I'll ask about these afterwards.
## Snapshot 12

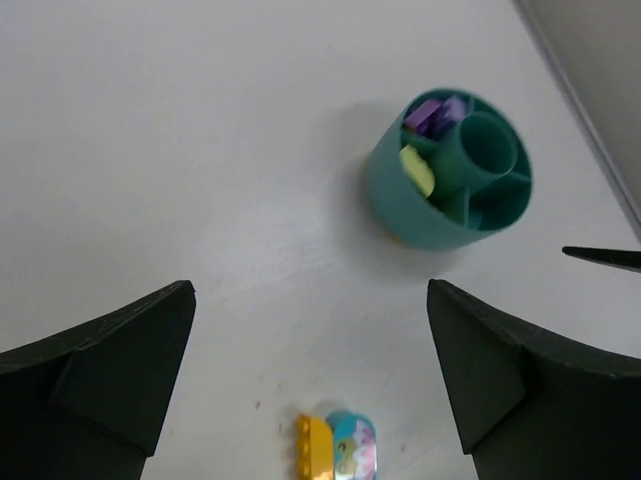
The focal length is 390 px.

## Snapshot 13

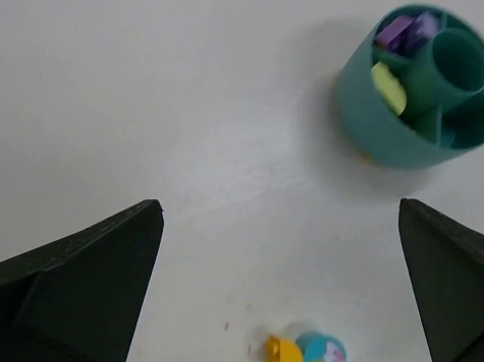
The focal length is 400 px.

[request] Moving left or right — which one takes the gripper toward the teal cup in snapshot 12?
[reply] right
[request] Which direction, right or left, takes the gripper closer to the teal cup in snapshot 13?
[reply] right
